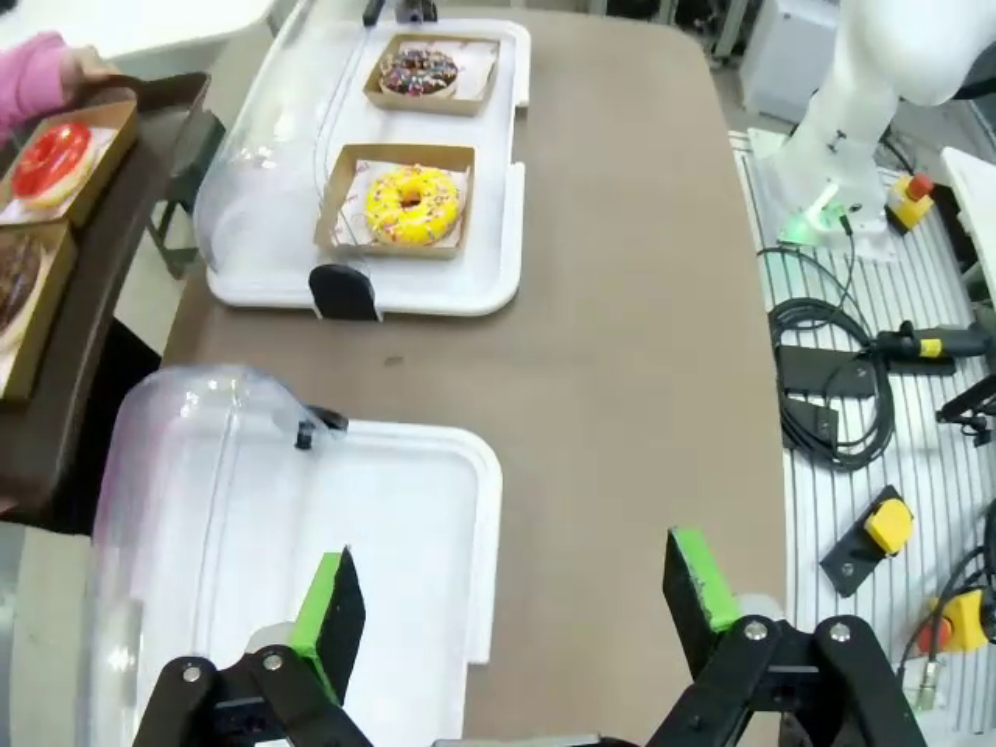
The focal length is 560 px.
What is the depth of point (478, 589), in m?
0.395
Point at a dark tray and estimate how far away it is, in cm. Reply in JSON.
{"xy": [39, 428], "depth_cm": 27.5}
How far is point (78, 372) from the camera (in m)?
0.291
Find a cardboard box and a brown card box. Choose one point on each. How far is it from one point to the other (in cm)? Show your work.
Cardboard box: pixel (444, 156), depth ≈ 55.2 cm
Brown card box: pixel (115, 115), depth ≈ 35.5 cm
Gap across the image ≈ 26.3 cm
Depth gap = 55.2 − 35.5 = 19.7 cm
Total distance = √(gap across the image² + depth gap²) = √(26.3² + 19.7²) = 32.9 cm
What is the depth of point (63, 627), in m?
1.144
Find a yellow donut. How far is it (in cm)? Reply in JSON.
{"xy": [413, 203], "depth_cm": 52.8}
